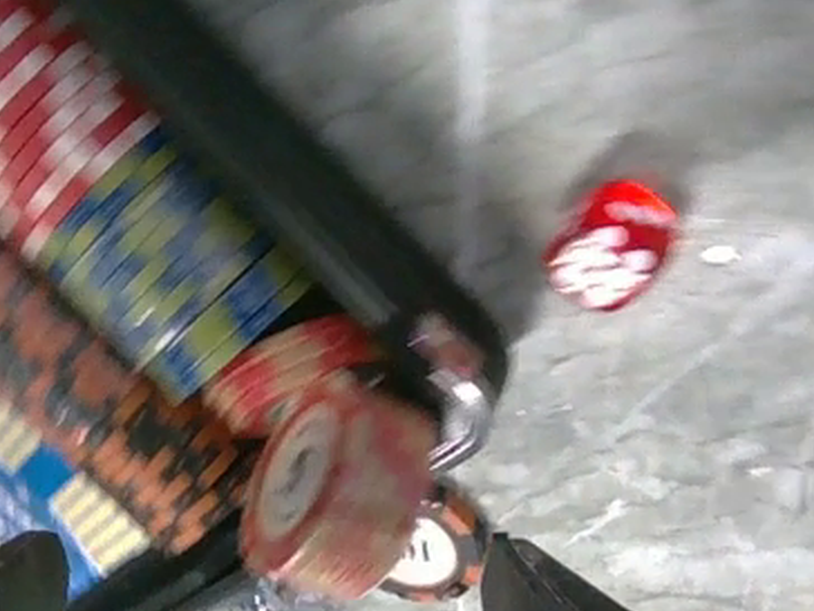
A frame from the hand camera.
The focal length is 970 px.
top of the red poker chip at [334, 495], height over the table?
7.3 cm.
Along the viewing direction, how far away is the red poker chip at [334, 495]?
16.7 cm.
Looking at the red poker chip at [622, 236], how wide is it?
2.4 cm.
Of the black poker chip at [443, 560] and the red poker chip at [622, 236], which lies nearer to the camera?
The red poker chip.
